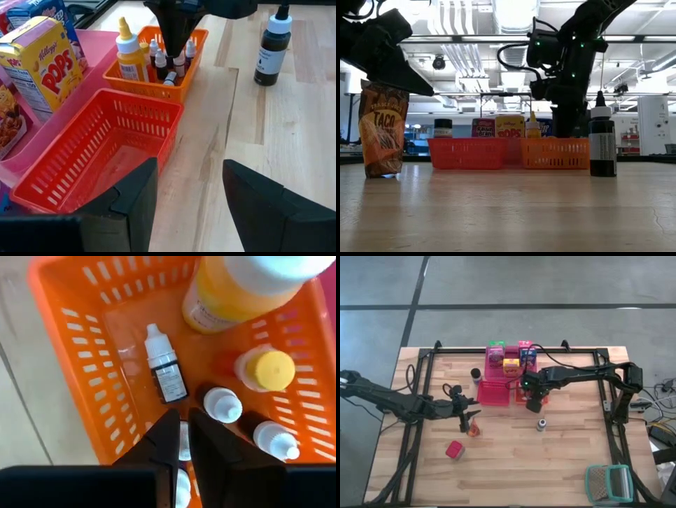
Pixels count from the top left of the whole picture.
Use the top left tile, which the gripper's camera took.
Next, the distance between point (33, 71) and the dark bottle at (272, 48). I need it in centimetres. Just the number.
29.5
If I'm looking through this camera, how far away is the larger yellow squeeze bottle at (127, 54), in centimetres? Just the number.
28.2
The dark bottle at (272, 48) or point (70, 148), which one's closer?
point (70, 148)
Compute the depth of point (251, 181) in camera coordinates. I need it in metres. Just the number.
0.079
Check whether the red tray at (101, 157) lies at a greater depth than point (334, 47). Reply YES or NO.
NO
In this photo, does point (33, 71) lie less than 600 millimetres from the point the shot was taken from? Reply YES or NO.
YES
